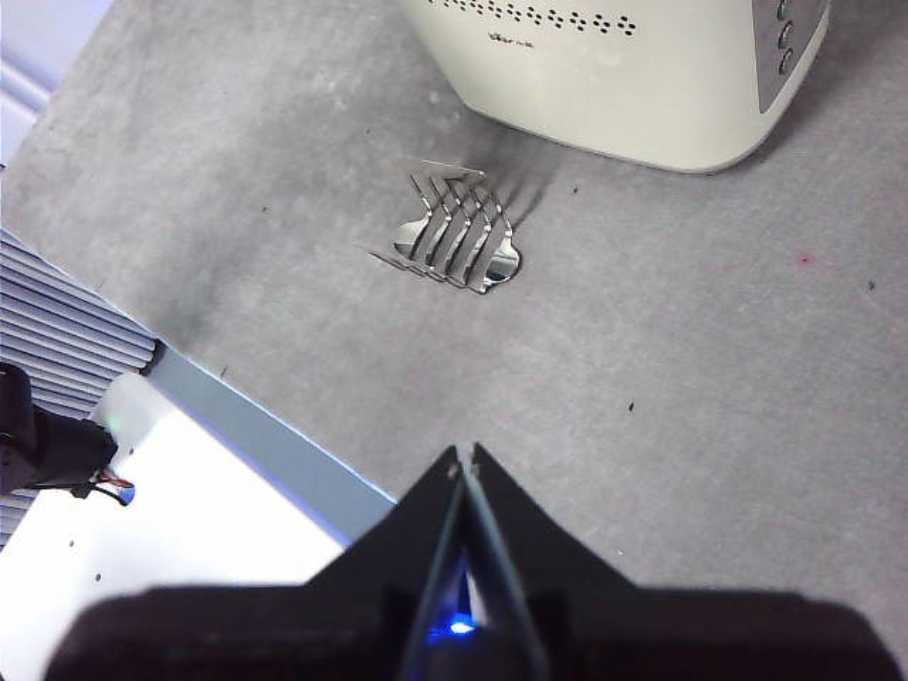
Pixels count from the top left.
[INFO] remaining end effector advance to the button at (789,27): 27 cm
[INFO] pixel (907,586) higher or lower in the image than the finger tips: lower
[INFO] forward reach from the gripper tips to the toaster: 26 cm
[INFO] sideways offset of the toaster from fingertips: right 11 cm
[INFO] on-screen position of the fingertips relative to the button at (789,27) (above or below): below
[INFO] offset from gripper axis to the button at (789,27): right 17 cm; up 10 cm
